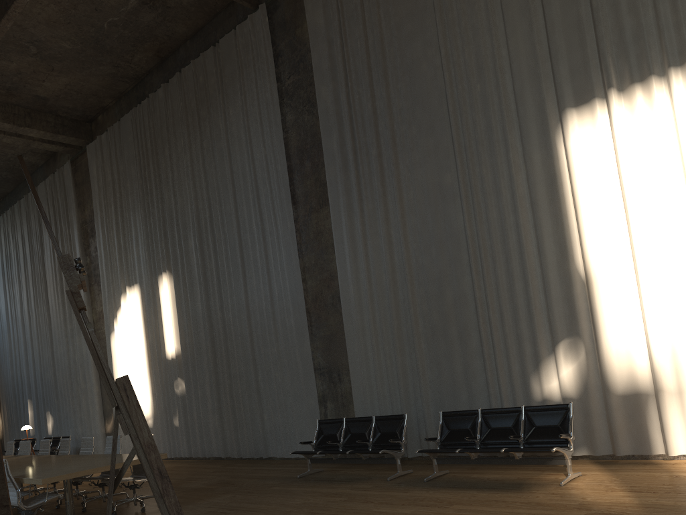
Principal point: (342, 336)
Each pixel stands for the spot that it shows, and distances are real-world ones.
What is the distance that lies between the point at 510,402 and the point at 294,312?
4.46 meters

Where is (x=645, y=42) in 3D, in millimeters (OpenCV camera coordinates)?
(3494, -3400, 6800)

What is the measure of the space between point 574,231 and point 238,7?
862cm

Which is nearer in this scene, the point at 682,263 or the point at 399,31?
the point at 682,263

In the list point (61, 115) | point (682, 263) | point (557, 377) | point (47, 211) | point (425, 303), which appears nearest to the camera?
point (682, 263)

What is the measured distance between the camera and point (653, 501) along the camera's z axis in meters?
5.32

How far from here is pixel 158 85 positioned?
14.1 meters

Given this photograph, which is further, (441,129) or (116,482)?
(441,129)

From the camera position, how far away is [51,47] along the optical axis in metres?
12.8

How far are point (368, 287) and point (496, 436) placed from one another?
11.3 feet

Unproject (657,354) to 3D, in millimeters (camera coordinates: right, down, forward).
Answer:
(3634, 199, 6803)

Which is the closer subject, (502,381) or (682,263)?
(682,263)

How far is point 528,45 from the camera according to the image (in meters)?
7.78

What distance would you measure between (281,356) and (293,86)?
16.6ft

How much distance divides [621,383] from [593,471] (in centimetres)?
114

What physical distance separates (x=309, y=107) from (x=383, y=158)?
2.19 meters

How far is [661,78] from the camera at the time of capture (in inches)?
267

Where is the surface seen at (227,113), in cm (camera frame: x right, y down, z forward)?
(-236, -456, 1203)

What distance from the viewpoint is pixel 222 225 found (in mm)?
12318

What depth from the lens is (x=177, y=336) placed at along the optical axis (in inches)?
537

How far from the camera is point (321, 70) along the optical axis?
10.3 m

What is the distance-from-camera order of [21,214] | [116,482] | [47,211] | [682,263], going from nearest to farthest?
[116,482], [682,263], [47,211], [21,214]

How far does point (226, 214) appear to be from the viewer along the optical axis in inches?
480
